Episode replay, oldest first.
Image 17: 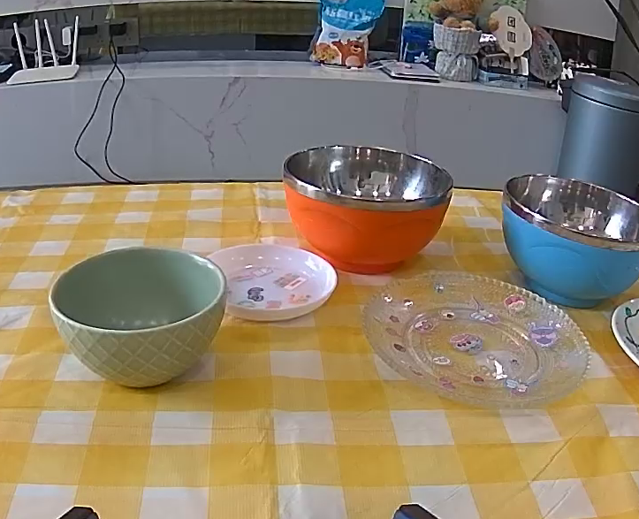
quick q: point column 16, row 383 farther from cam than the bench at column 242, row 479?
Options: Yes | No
Yes

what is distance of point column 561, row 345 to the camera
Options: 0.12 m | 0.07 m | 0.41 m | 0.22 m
0.41 m

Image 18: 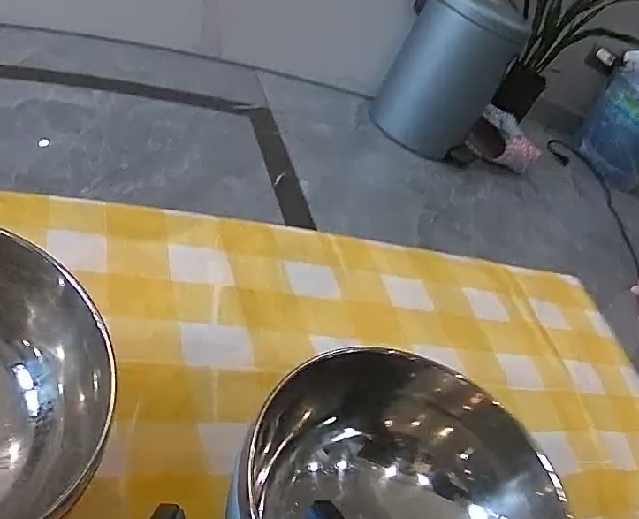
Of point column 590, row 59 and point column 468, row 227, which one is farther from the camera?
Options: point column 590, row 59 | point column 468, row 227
point column 590, row 59

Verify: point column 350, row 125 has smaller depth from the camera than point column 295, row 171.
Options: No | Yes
No

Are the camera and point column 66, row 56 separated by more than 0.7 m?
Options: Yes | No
Yes

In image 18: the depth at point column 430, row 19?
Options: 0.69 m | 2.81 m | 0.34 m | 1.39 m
1.39 m

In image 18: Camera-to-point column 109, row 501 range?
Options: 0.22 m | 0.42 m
0.22 m

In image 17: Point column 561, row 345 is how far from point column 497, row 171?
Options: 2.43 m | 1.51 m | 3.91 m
1.51 m

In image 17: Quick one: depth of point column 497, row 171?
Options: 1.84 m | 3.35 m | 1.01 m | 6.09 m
1.84 m

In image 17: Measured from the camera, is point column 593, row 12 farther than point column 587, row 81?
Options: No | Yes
Yes

